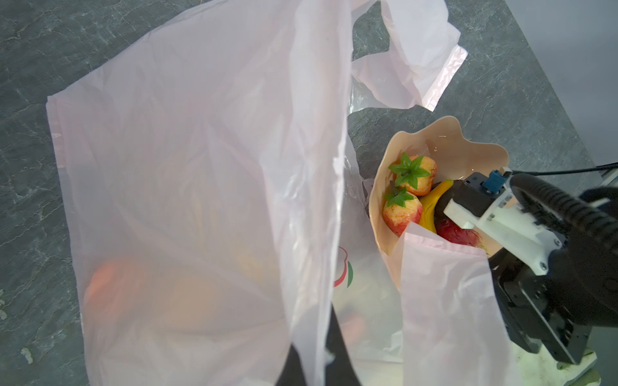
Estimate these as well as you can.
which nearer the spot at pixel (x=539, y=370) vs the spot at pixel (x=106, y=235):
the spot at pixel (x=106, y=235)
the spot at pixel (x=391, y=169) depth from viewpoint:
11.8 inches
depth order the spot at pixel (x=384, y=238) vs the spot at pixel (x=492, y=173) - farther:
the spot at pixel (x=384, y=238)
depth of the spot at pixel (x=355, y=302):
11.9 inches
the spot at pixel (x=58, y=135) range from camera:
10.4 inches
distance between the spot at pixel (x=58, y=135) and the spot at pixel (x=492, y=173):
19.3 inches
